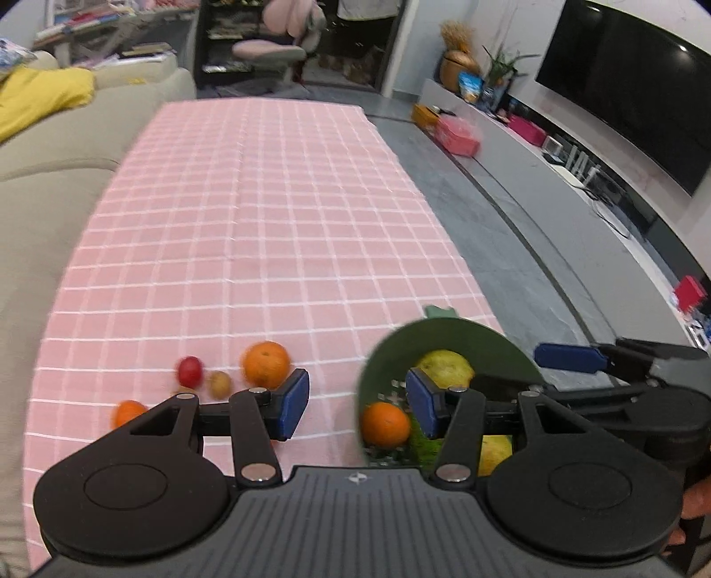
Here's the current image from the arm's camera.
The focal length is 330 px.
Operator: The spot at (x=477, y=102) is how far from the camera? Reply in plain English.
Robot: That's 190.0cm.
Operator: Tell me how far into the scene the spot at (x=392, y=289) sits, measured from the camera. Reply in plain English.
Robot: About 42.6cm.
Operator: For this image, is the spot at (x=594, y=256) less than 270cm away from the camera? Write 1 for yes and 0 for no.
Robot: 1
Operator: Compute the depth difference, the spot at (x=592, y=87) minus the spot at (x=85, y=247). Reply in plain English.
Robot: My estimate is 78.5cm.
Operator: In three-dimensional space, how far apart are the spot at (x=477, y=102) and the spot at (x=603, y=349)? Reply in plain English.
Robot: Just about 231.1cm.
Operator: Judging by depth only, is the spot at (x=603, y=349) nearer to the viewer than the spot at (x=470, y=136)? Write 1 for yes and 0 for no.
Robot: 1
